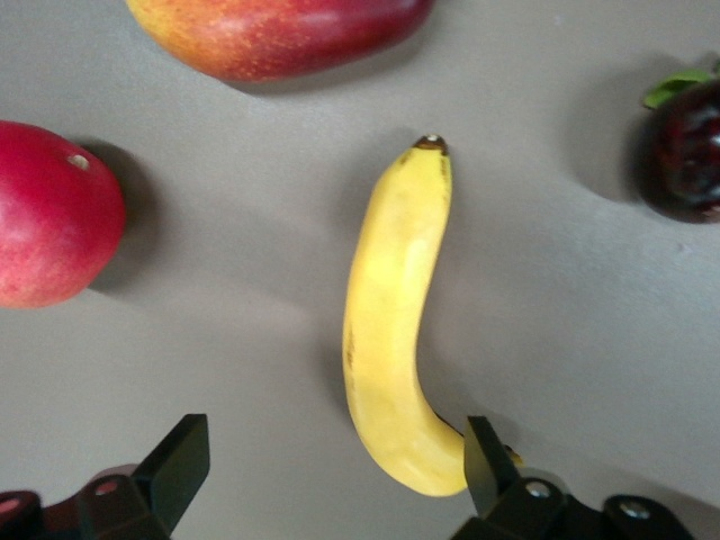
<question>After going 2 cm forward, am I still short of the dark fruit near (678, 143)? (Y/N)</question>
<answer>N.</answer>
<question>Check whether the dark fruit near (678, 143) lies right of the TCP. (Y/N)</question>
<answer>Y.</answer>
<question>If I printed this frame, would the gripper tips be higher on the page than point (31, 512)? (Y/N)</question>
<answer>Y.</answer>
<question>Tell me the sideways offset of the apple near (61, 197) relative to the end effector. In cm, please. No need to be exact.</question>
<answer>Left: 11 cm.</answer>
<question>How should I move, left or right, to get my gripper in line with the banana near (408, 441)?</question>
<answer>Right.</answer>
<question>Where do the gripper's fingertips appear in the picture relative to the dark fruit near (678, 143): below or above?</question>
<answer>Below.</answer>
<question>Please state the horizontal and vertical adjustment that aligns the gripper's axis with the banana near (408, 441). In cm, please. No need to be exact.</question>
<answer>Right: 3 cm; down: 2 cm.</answer>
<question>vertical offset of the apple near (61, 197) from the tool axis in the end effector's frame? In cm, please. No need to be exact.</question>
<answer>Up: 9 cm.</answer>
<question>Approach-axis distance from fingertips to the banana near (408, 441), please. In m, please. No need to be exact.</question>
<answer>0.04 m.</answer>
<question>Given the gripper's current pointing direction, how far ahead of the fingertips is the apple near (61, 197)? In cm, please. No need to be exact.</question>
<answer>1 cm.</answer>
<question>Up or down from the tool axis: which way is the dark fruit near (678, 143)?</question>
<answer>Up.</answer>
